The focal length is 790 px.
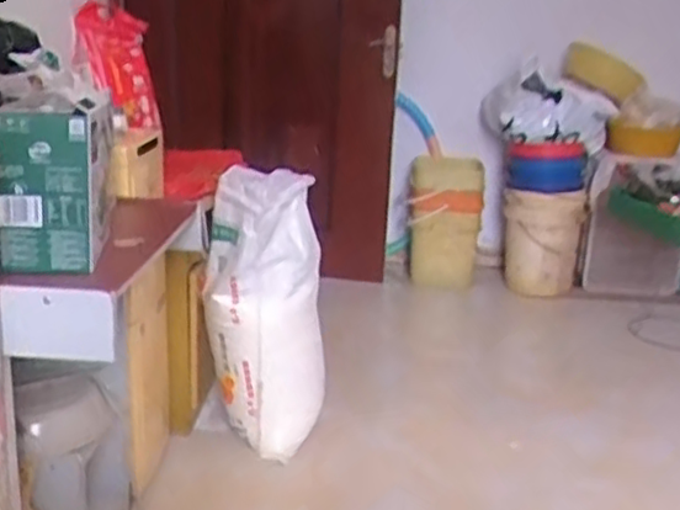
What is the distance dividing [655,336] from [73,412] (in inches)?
64.91

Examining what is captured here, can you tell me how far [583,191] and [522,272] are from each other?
0.400 m

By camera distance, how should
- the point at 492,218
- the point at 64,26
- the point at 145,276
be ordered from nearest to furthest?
the point at 145,276, the point at 64,26, the point at 492,218

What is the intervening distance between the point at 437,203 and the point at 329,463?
101.8 centimetres

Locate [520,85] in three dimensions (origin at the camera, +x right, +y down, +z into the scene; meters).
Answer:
(0.574, -0.539, 2.514)

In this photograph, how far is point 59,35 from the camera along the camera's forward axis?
71.86 inches

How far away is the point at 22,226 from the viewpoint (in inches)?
41.61

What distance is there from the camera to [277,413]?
190.7cm

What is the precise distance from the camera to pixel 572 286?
9.018ft

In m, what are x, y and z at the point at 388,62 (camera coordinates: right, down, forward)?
(0.157, -0.622, 2.544)

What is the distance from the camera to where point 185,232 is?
145.7 centimetres

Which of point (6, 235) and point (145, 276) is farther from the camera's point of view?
point (145, 276)

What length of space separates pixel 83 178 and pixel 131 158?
16.97 inches

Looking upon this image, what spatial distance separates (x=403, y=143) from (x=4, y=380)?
1.896 meters

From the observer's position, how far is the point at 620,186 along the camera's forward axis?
237.1 cm

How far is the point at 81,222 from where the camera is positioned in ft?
3.520

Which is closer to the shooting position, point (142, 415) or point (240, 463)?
point (142, 415)

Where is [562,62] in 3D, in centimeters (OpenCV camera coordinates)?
(66.8, -57.9, 237.5)

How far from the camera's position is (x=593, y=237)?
261.6cm

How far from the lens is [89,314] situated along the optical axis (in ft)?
3.359

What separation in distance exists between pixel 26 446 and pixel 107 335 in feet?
1.641

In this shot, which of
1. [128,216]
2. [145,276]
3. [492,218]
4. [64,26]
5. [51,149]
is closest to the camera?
[51,149]

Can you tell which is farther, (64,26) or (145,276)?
(64,26)
